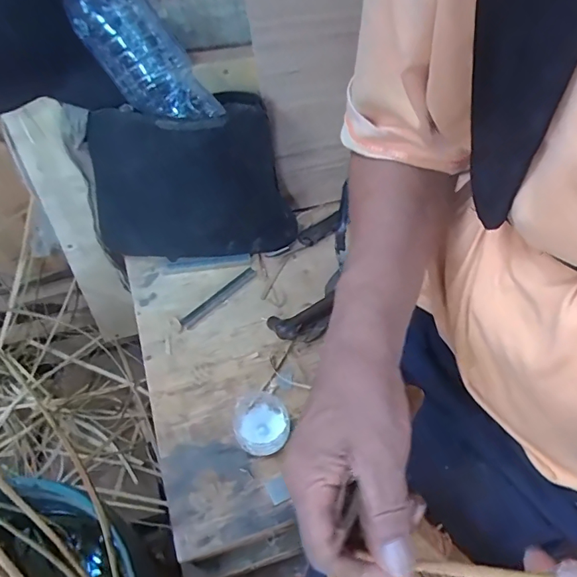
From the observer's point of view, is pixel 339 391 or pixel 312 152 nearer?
pixel 339 391

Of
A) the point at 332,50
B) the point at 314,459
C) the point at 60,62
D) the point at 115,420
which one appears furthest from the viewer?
the point at 115,420

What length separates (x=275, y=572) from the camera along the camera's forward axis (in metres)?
0.515

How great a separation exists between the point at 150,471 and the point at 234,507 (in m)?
0.336

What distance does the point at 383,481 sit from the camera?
0.706 feet

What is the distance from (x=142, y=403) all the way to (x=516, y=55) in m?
0.766

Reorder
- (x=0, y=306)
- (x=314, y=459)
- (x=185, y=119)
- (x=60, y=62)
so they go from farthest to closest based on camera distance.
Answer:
(x=0, y=306) → (x=60, y=62) → (x=185, y=119) → (x=314, y=459)

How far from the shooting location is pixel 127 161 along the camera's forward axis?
1.656 ft

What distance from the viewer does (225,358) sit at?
0.527 meters

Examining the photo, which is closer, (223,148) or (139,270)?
(223,148)

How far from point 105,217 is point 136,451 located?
38.5 cm

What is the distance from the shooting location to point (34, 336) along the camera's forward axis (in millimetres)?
912

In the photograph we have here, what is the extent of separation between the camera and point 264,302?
1.876 feet

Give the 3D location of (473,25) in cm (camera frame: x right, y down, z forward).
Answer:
(8.5, -12.1, 21.4)

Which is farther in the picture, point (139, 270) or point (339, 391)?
point (139, 270)

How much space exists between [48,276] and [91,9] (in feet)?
2.012

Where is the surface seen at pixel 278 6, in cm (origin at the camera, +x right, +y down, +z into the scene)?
(-1.1, -32.4, 53.1)

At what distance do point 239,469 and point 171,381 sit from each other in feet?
0.406

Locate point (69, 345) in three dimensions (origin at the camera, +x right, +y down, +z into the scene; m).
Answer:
(-0.426, 0.112, 0.902)

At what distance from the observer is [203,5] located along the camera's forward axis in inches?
24.89

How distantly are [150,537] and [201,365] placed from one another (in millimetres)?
371

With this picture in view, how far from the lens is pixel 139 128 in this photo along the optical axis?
0.474m

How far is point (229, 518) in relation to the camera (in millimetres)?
432
